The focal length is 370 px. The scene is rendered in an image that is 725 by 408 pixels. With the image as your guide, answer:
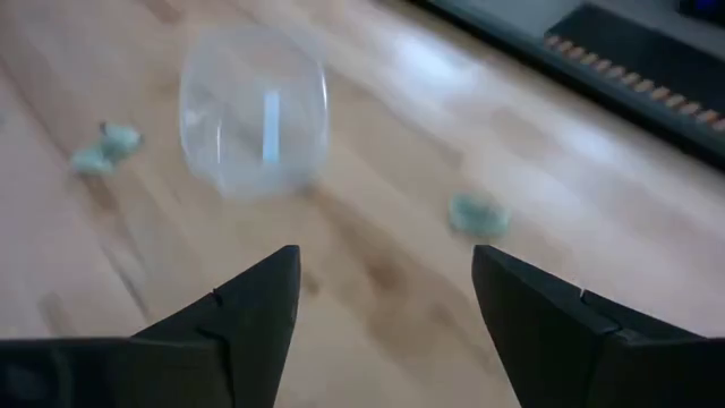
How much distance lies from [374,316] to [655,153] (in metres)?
0.264

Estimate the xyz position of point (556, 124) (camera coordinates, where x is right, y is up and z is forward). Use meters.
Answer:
(0.166, 0.067, 0.310)

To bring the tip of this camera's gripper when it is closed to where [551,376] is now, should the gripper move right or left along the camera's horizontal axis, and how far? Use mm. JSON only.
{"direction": "right", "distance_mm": 27}

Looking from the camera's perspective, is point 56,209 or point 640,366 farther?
point 56,209

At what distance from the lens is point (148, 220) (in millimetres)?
252

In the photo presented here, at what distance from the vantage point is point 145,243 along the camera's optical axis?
24.3 cm

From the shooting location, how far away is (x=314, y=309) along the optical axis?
0.722ft

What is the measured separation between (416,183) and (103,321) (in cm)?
21.8

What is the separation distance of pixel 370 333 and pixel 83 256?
19.1 centimetres

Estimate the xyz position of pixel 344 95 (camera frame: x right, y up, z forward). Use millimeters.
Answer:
(-14, 94, 324)

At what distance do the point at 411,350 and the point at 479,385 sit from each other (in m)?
0.041

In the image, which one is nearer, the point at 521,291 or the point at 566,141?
the point at 521,291

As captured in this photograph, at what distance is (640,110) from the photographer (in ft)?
0.990

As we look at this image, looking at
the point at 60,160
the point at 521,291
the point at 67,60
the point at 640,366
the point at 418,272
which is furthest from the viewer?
the point at 67,60

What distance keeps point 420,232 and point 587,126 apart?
182 mm

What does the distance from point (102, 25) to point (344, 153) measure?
1.012ft

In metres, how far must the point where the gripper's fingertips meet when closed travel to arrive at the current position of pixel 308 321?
0.126

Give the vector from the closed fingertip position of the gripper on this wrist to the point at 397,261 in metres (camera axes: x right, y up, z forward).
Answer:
(0.013, -0.019, 0.131)

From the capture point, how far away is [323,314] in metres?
0.219

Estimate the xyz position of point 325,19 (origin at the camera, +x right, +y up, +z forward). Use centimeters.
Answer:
(-3.7, 19.4, 39.0)

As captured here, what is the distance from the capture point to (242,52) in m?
0.354

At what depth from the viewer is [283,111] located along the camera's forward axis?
0.312m

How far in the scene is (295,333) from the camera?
21.3cm

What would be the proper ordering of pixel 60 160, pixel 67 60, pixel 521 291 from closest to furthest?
pixel 521 291 → pixel 60 160 → pixel 67 60

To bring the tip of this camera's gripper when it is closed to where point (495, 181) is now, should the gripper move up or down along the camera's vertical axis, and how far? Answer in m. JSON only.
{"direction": "up", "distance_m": 0.034}

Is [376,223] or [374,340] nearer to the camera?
[374,340]

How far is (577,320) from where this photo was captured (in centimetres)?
6.5
